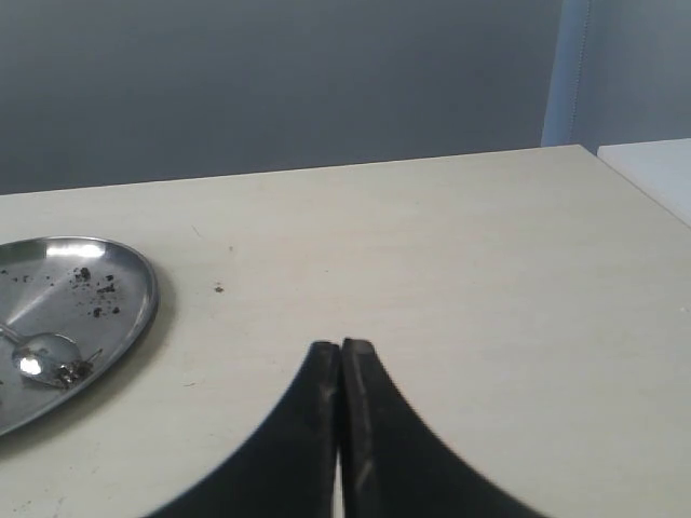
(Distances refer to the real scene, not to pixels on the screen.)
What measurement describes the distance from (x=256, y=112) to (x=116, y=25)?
0.246m

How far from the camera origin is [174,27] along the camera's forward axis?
32.81 inches

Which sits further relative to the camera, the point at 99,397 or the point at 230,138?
the point at 230,138

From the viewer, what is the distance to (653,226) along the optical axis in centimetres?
50.9

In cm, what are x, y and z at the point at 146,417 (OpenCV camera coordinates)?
(-13.1, 11.9, 35.4)

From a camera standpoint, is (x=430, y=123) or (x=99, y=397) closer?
(x=99, y=397)

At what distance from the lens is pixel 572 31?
83.0 cm

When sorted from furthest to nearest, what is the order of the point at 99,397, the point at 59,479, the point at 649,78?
the point at 649,78
the point at 99,397
the point at 59,479

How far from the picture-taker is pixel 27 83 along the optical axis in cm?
87.4

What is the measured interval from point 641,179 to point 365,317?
0.374 meters

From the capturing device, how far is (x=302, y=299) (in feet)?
1.470

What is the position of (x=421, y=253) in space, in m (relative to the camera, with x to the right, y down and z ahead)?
(0.072, 0.015, 0.495)

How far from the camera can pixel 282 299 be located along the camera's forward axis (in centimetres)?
45.0

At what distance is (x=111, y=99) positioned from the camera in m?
0.887

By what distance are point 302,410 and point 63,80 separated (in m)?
0.948

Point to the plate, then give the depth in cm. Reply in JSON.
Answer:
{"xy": [120, 313], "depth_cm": 44.3}

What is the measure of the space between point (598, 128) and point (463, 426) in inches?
26.25

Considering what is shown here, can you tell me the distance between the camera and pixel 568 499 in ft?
0.947
